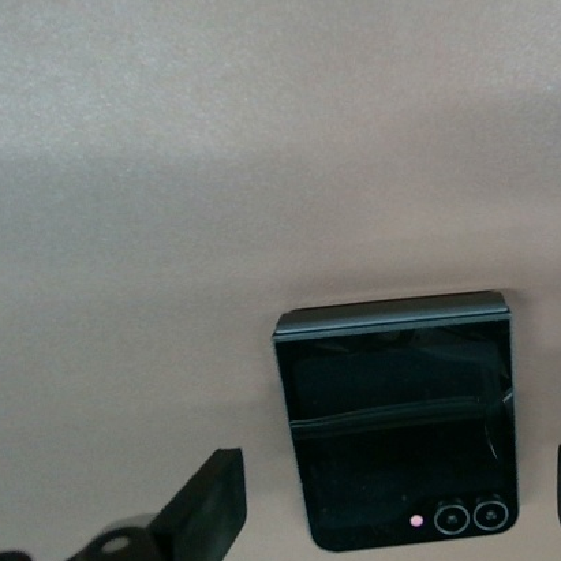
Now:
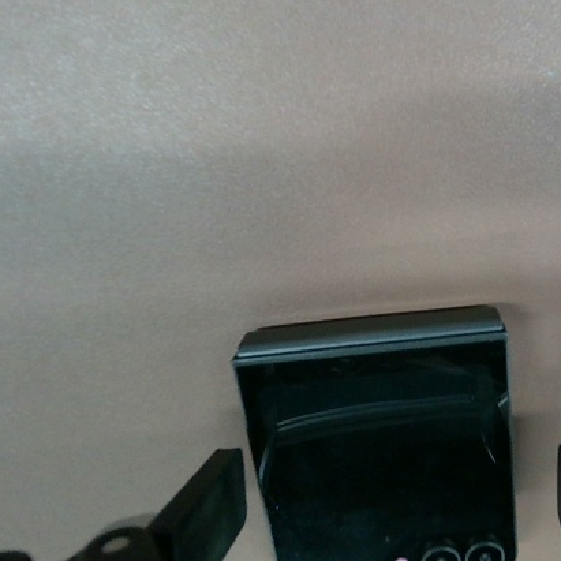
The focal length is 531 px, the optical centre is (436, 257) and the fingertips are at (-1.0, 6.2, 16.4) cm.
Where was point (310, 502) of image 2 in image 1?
[337, 464]
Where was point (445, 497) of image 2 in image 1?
[456, 460]
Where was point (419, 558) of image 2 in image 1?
[433, 515]
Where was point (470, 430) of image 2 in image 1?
[478, 401]
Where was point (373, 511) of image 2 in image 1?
[392, 472]
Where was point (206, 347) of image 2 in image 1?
[247, 326]
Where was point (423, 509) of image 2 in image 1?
[437, 471]
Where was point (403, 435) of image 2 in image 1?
[419, 405]
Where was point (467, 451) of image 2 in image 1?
[475, 419]
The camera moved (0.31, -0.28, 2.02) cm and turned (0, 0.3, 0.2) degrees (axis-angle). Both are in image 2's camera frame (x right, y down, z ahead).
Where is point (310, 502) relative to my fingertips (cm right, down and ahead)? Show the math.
In image 1: (337, 464)
Lens distortion: small
Without the rotation = (337, 464) rotated by (0, -0.3, -0.2) degrees = (335, 465)
Shift in y = 465 - 502 = -37 px
Pixels from centre = 465 - 257 = 208 px
Depth = (focal length · move down - pixels from centre · move ahead) / shift = (531 · (-0.28) - 208 · 2.02) / (-37) = (-148.68 - 420.16) / (-37) = -568.84 / (-37) = 15.4 cm
Right of the camera = (x - centre x) · depth / focal length = (310 - 436) · 15.4 / 531 = -3.7 cm
Down from the camera = (y - centre y) · depth / focal length = (502 - 257) · 15.4 / 531 = 7.1 cm
Offset = (right, down, depth) - fingertips = (-3.7, 7.1, 15.4) - (-1.0, 6.2, 16.4) = (-2.7, 0.9, -1.0) cm
Between the fingers? maybe
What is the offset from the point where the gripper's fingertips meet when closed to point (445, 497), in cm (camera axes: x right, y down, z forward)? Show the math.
In image 1: (456, 460)
Lens distortion: small
Without the rotation = (456, 460) rotated by (0, -0.3, -0.2) degrees = (454, 460)
Shift in y = 460 - 497 = -37 px
Pixels from centre = 460 - 257 = 203 px
Depth = (focal length · move down - pixels from centre · move ahead) / shift = (531 · (-0.28) - 203 · 2.02) / (-37) = (-148.68 - 410.06) / (-37) = -558.74 / (-37) = 15.1 cm
Right of the camera = (x - centre x) · depth / focal length = (445 - 436) · 15.1 / 531 = 0.3 cm
Down from the camera = (y - centre y) · depth / focal length = (497 - 257) · 15.1 / 531 = 6.8 cm
Offset = (right, down, depth) - fingertips = (0.3, 6.8, 15.1) - (-1.0, 6.2, 16.4) = (1.3, 0.6, -1.3) cm
Between the fingers? yes
